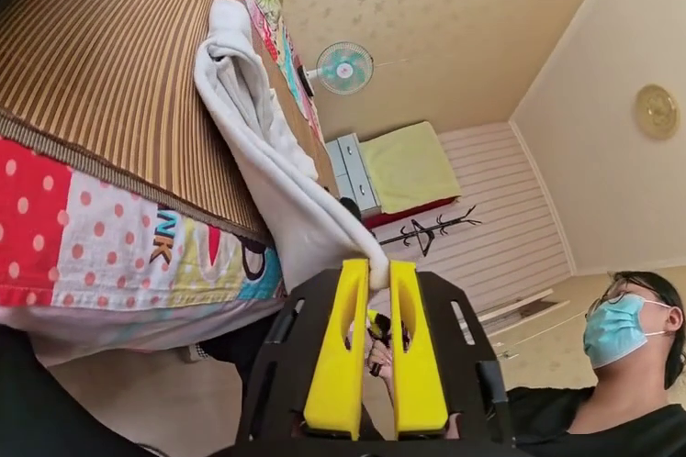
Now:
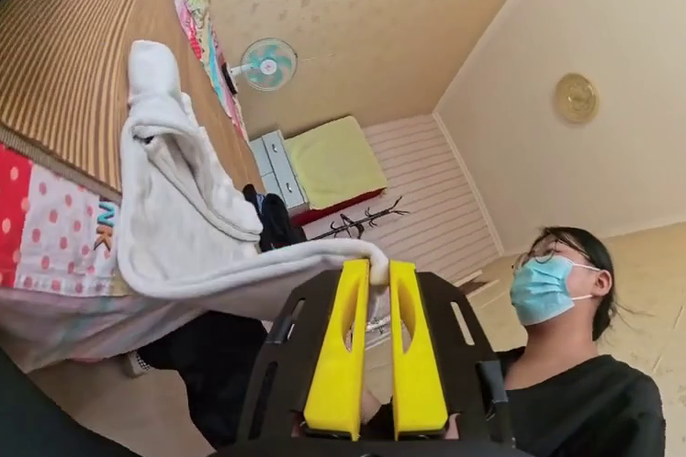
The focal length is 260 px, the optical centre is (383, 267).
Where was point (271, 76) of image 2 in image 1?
[347, 80]
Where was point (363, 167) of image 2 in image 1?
[437, 174]
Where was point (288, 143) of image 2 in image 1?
[363, 146]
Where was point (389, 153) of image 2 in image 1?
[464, 161]
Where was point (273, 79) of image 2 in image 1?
[349, 83]
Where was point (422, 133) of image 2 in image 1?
[498, 141]
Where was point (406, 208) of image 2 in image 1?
[478, 218]
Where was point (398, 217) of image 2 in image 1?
[469, 227]
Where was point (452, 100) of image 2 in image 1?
[528, 108]
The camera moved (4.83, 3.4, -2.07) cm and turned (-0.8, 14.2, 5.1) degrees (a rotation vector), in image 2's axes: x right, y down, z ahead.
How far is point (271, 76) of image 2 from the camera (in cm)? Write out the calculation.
Same point in image 1: (347, 80)
Lens distortion: too large to triangulate
Depth ≈ 149.1 cm
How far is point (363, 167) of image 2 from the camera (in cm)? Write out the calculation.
Same point in image 1: (437, 174)
Lens distortion: small
Without the rotation = (437, 174) rotated by (0.8, -14.2, -5.1) degrees = (363, 170)
Disparity in y = 170 - 167 = 3 px, too small to triangulate
Depth ≈ 296.4 cm
